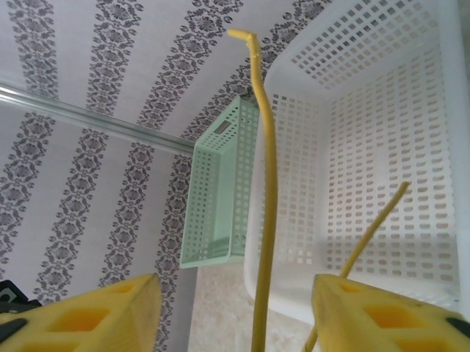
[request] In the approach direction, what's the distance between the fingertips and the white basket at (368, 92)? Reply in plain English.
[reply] The approach-axis offset between the TCP and the white basket is 0.334 m.
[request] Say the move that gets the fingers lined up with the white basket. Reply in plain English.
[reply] The in-plane displacement between the gripper axis and the white basket amounts to 0.182 m right and 0.009 m up.
